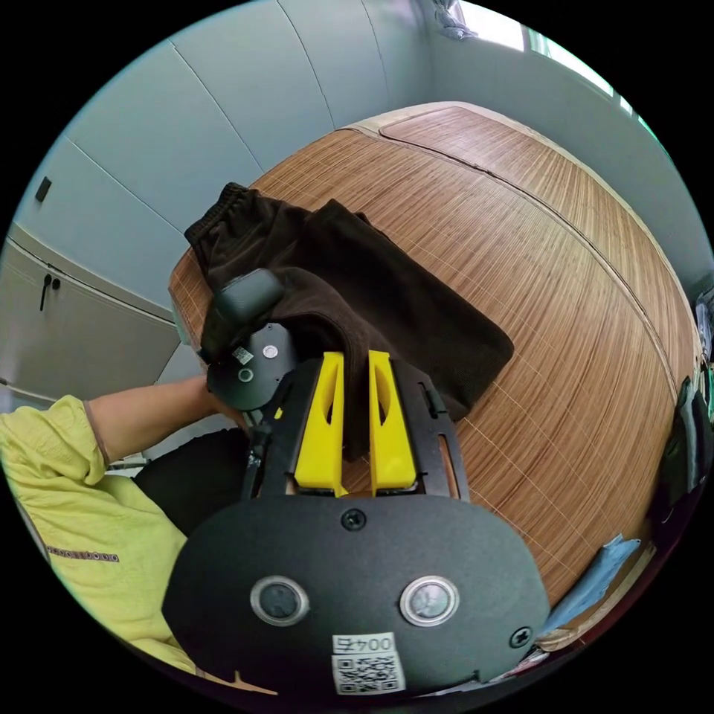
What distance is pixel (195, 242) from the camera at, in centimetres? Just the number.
42
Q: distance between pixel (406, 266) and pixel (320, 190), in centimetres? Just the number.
40
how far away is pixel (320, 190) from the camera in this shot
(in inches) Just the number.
18
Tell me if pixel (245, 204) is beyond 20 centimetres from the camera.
yes
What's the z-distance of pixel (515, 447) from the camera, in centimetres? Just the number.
28
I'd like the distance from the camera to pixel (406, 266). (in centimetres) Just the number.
32
